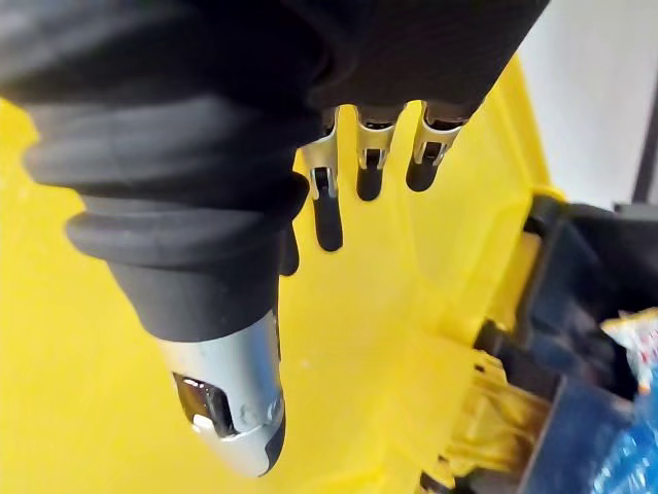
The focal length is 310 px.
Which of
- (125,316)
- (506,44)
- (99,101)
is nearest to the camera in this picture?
(99,101)

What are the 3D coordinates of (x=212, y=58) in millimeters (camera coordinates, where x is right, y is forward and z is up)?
(-15, 40, 24)

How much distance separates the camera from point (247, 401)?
70 mm

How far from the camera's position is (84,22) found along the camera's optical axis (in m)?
0.03

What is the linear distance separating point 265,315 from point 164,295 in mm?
20

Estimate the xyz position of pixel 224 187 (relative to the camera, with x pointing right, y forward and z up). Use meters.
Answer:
(-0.016, 0.049, 0.009)

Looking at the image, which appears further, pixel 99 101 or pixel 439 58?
pixel 439 58

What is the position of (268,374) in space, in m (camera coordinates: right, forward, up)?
(-0.014, 0.071, -0.030)

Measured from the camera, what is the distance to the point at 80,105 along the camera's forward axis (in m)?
0.04

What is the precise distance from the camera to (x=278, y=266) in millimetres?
67

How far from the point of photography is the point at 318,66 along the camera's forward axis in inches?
2.17

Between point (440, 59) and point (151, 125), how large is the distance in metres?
0.06

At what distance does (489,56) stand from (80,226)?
3.29 inches

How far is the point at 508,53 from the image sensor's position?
0.07 m

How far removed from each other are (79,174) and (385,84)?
62 mm

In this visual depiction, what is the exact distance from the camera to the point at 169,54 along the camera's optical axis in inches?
1.49

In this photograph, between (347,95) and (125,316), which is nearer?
(347,95)

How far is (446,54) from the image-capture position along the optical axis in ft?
0.21

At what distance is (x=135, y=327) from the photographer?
0.455ft

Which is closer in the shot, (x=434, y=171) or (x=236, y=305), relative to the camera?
(x=236, y=305)

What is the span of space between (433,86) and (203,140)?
5.5cm

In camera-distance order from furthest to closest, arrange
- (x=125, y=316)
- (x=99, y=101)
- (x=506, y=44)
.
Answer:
(x=125, y=316) → (x=506, y=44) → (x=99, y=101)

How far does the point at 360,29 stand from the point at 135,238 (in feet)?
0.17
